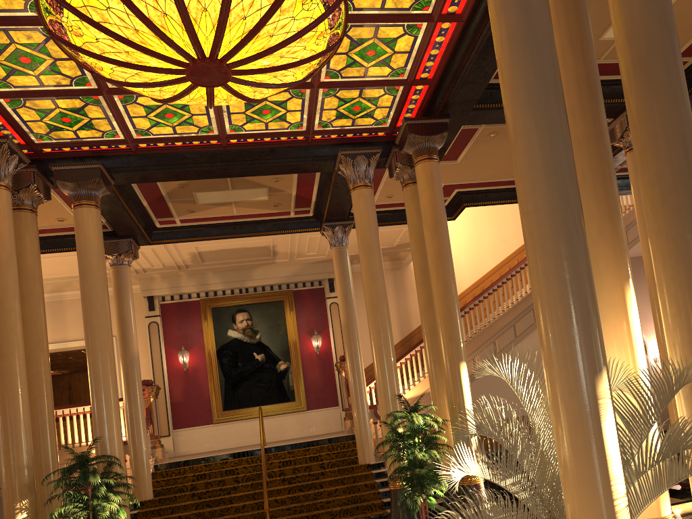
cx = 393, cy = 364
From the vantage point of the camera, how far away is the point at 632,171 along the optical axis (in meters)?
9.06

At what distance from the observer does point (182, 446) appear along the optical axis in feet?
51.5

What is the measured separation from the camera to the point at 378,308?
28.9 feet

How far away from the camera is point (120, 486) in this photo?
737cm

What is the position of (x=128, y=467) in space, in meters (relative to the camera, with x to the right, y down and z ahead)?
(-5.42, 2.13, 12.13)

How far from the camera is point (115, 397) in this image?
8065 millimetres

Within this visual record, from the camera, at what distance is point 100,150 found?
8353mm

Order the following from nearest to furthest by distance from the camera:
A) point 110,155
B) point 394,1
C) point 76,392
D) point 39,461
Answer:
point 394,1
point 39,461
point 110,155
point 76,392

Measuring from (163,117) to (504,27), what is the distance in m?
5.84

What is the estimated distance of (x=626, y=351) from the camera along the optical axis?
4186mm

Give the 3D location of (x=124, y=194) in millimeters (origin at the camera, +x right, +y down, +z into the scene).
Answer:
(-4443, -2785, 9670)

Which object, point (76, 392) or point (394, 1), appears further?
point (76, 392)

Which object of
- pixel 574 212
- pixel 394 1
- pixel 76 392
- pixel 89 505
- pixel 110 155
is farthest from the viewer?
pixel 76 392

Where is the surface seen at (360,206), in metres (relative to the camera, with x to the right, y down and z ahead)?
(-0.52, -2.39, 8.92)

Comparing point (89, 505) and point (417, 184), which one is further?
point (417, 184)

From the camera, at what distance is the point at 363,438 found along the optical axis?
38.5 feet

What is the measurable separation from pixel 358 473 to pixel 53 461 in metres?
5.45

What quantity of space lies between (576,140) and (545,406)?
6.71 feet

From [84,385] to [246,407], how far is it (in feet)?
26.8

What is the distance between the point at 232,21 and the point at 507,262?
1384cm

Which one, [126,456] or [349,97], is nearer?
[349,97]

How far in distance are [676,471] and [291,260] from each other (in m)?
13.7

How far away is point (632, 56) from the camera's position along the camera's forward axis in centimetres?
359
